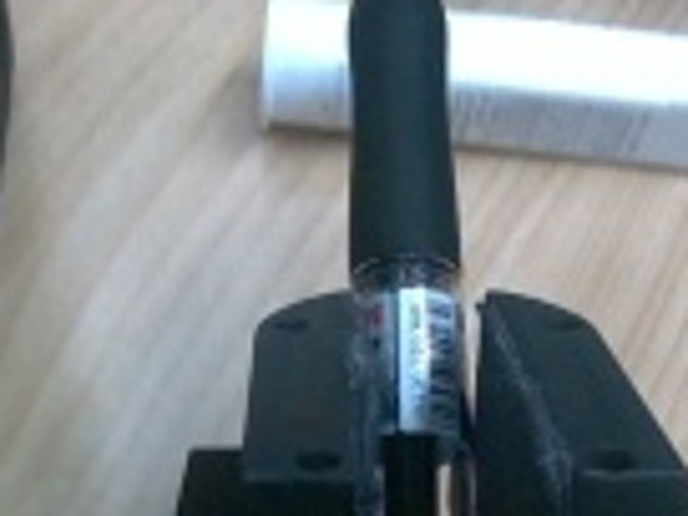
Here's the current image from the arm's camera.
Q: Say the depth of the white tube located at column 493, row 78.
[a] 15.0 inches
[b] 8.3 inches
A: [b] 8.3 inches
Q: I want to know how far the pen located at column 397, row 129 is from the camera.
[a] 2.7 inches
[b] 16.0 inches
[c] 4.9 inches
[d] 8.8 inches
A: [c] 4.9 inches
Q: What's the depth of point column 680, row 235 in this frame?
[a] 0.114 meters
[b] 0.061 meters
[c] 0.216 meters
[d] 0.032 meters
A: [c] 0.216 meters
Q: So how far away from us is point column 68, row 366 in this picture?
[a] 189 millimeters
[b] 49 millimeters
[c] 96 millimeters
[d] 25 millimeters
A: [a] 189 millimeters
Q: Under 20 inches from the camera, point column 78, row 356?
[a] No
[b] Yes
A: [b] Yes
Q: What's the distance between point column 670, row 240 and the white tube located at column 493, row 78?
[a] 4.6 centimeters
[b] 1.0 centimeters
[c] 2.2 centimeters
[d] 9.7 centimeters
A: [a] 4.6 centimeters
